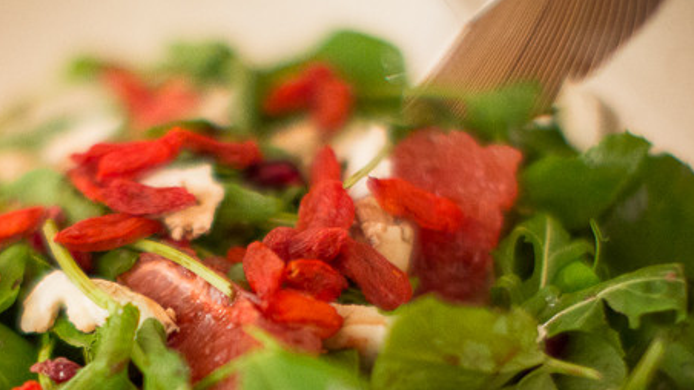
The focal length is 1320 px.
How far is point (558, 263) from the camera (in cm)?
27.7
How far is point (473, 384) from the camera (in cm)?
24.6
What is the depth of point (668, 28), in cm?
30.3
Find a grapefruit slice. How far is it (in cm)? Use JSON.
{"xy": [475, 198], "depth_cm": 29.5}
